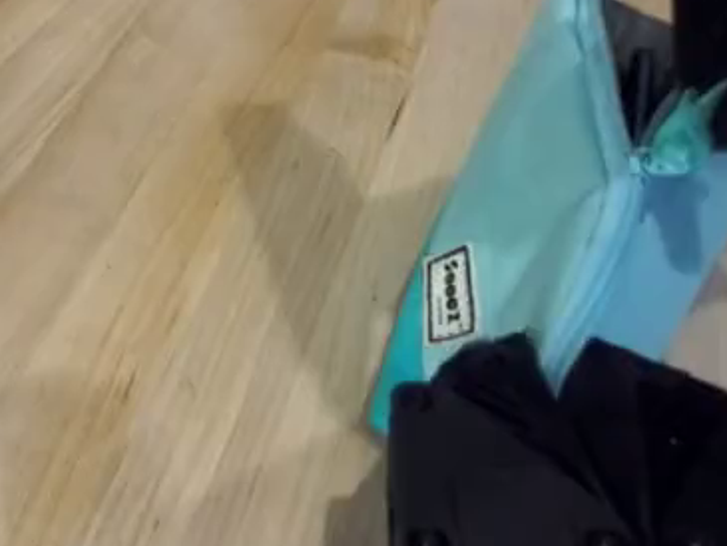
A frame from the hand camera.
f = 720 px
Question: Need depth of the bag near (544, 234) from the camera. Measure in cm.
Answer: 20.5cm.

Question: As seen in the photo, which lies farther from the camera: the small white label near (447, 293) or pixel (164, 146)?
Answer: Pixel (164, 146).

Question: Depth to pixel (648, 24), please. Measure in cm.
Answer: 32.0cm.

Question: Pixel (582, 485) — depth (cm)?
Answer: 12.8cm.

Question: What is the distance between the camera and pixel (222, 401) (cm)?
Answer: 25.8cm.

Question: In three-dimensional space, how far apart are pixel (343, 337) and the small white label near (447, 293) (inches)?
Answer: 2.3in.

